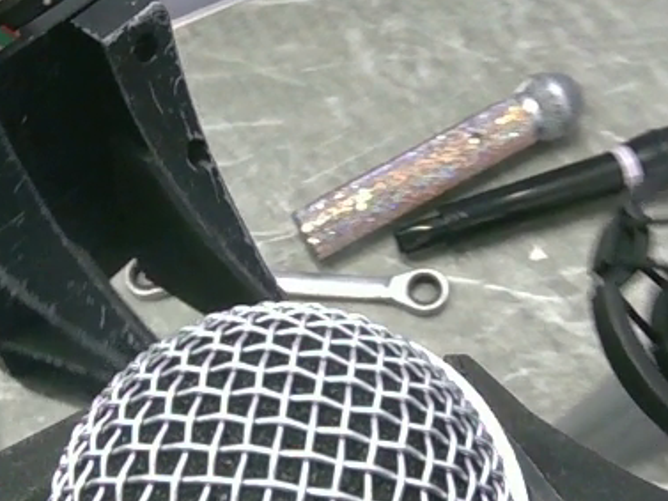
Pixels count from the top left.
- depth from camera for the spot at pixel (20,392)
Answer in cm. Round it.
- approximately 54 centimeters
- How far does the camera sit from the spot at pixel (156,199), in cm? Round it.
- approximately 19 centimeters
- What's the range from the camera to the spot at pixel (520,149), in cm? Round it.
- approximately 59 centimeters
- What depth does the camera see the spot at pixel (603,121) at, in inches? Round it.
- approximately 23 inches
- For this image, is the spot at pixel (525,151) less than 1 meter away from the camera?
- yes
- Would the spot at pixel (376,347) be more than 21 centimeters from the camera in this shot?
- no
